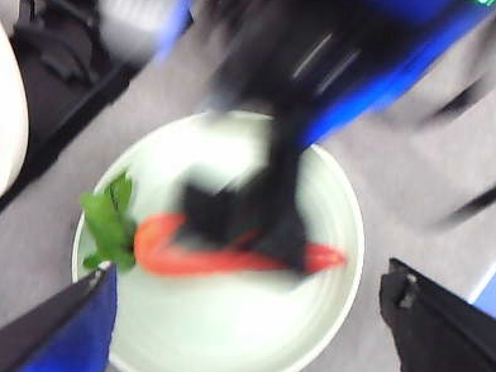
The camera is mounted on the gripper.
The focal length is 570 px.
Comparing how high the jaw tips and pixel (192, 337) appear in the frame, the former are higher.
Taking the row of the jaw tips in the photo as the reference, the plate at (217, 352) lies below it.
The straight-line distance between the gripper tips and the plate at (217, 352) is 26.4 centimetres.
